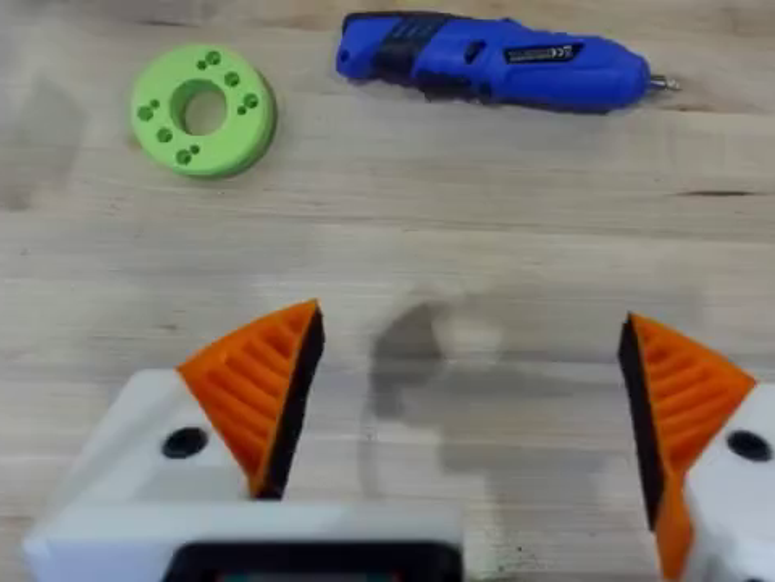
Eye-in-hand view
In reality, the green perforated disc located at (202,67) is 9.3 cm wide.
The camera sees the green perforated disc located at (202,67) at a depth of 39.6 cm.
